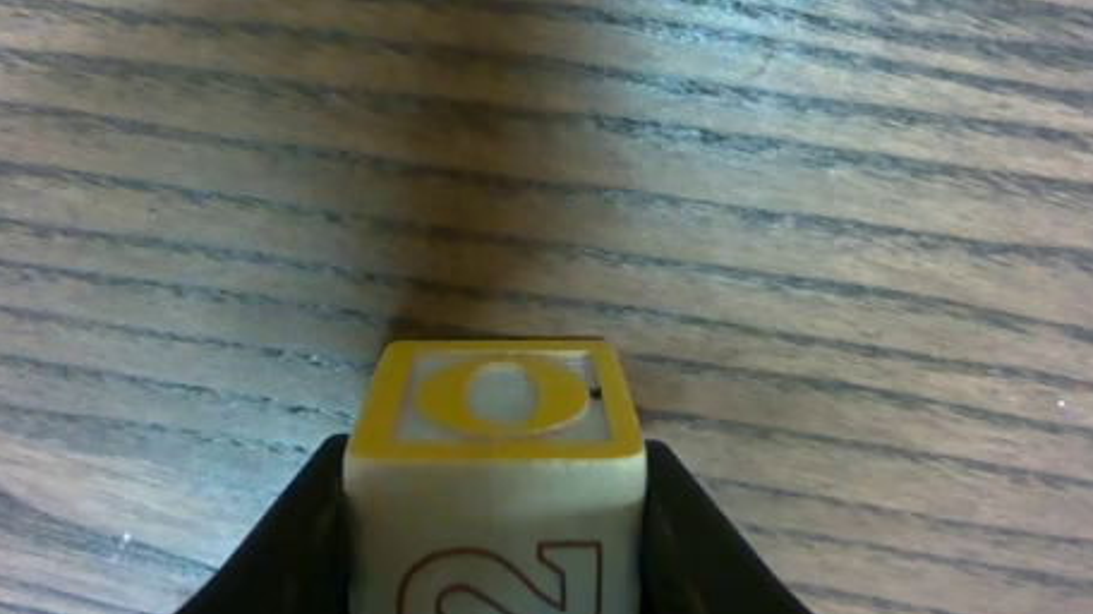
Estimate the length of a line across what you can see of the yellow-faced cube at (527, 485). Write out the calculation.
Physical size ≈ 2.9 cm
Opposite edges: (343, 485), (643, 485)
Size in the image = 643 - 343 = 300 px
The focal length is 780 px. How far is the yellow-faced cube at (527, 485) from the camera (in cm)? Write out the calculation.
Distance = focal length · physical size / size in the image = 780 · 2.9 / 300 = 7.5 cm
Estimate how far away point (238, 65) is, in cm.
9.9
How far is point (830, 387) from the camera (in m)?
0.107
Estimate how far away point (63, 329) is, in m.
0.104
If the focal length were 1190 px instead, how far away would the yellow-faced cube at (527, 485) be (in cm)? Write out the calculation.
Distance = focal length · physical size / size in the image = 1190 · 2.9 / 300 = 11.5 cm
